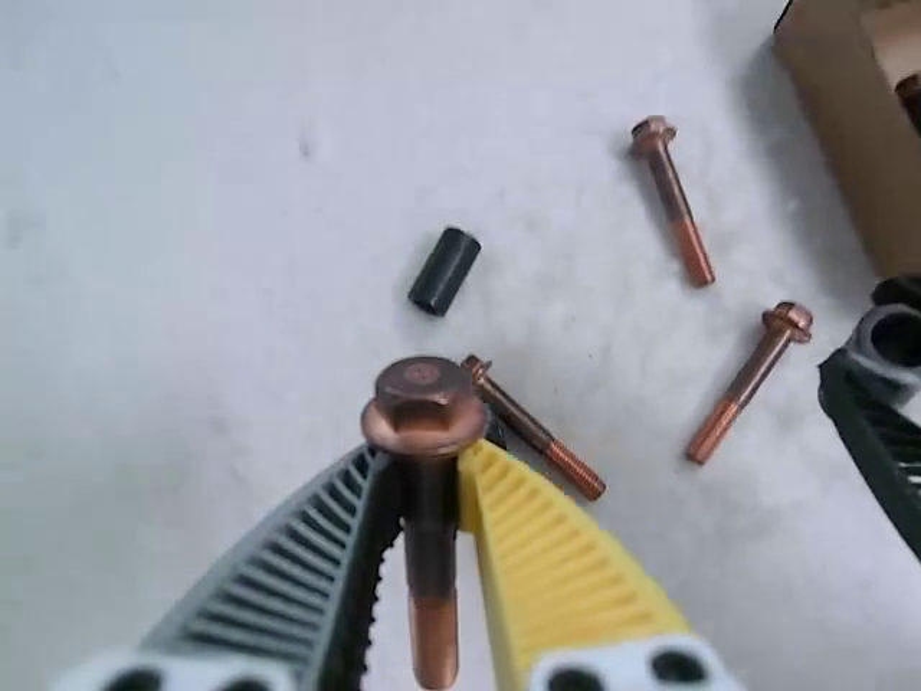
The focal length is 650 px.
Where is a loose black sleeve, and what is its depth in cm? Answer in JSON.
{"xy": [443, 268], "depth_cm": 27.5}
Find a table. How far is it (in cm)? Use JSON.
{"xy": [576, 216], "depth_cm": 29.0}
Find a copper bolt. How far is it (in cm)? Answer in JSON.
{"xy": [419, 534], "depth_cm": 12.4}
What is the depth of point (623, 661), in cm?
7.5
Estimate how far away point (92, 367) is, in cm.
29.3
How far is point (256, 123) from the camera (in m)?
0.317
